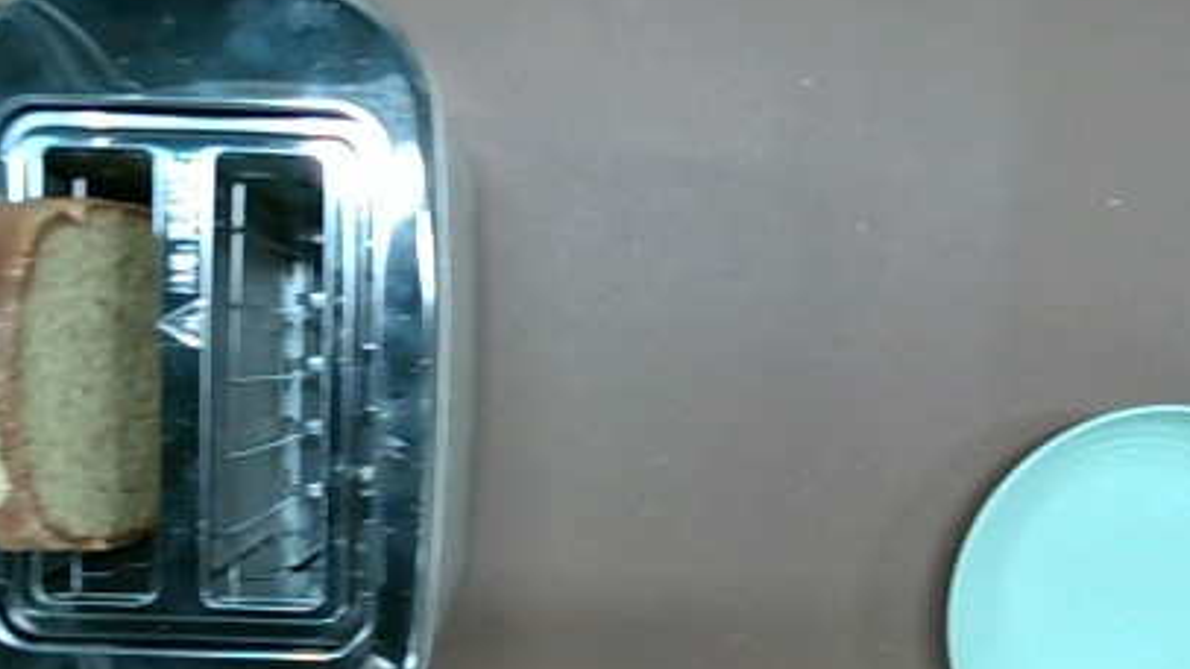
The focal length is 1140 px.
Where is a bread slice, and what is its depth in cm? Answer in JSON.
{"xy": [60, 274], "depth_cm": 31.9}
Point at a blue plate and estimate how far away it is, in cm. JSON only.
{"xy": [1159, 597], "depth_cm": 53.9}
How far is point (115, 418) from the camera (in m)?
0.35
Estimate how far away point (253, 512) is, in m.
0.36
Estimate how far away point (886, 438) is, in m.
0.54
